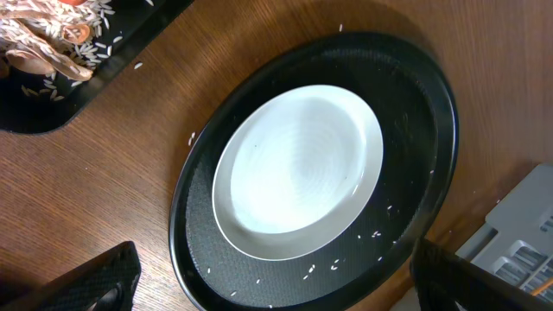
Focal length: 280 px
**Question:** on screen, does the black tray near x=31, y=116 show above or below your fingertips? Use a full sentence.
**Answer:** In the photo, the black tray near x=31, y=116 is above the fingertips.

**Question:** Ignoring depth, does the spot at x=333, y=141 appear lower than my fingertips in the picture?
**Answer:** No.

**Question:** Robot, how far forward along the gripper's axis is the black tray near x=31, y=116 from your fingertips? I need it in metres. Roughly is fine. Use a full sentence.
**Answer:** The approach-axis offset between the TCP and the black tray near x=31, y=116 is 0.09 metres.

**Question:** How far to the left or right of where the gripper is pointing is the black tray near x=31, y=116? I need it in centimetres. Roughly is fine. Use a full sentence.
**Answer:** Lining my fingers up with the black tray near x=31, y=116 takes a sideways move of 15 centimetres left.

